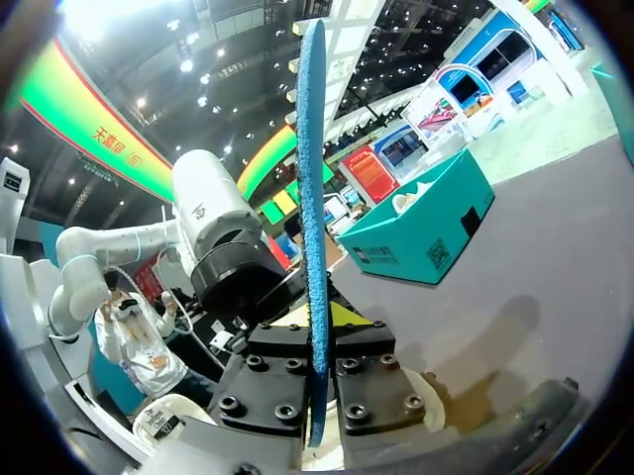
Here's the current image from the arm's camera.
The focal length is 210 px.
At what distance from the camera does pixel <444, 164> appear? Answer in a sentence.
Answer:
That's 1.6 feet.
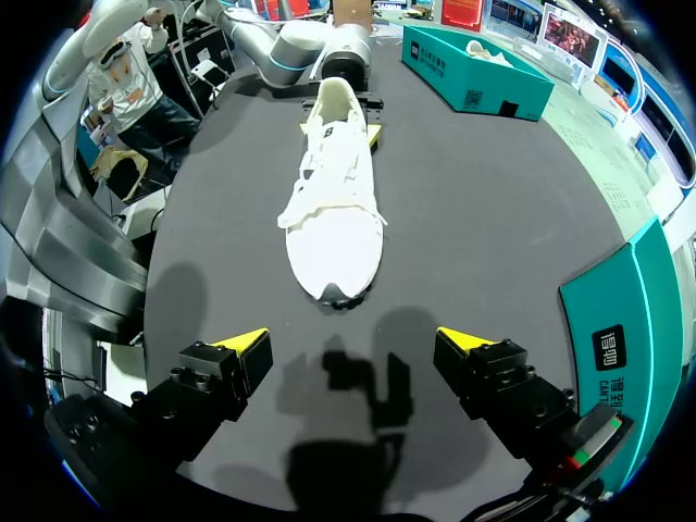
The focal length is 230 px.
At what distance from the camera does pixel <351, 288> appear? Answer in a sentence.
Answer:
That's 0.7 feet.
